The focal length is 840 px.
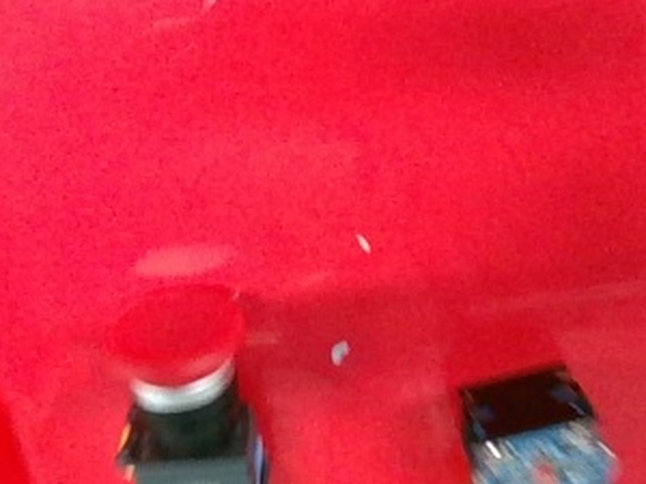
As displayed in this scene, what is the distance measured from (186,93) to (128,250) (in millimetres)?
48

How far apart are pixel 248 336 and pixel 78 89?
85mm

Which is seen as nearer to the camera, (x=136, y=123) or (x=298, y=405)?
(x=136, y=123)

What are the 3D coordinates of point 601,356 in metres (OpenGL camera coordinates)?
(0.079, -0.033, -0.248)

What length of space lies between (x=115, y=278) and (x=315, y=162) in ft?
0.216

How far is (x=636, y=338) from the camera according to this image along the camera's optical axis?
9.67 inches

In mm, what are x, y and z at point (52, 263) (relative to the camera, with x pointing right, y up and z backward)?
(-76, -6, -230)

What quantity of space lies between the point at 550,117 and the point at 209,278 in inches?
3.95

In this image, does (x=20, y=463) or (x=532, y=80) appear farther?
(x=20, y=463)

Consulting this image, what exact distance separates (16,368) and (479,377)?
0.137 m

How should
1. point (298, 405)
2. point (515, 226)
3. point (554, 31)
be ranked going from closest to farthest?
point (554, 31) < point (515, 226) < point (298, 405)

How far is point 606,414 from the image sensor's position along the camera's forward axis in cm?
25.6

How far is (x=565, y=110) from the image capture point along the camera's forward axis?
0.218 metres

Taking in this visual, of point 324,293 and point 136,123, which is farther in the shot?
point 324,293

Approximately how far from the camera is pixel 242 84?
21.2 centimetres

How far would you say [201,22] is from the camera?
0.673 ft

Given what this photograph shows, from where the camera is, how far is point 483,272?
23.6 centimetres

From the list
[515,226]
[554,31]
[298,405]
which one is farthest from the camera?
[298,405]

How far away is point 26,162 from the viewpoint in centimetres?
21.8

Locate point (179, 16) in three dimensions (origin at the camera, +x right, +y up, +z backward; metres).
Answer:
(-0.036, 0.056, -0.204)

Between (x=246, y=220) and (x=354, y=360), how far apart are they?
54mm

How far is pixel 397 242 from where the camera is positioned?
231 mm

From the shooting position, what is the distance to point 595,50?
21.2 cm
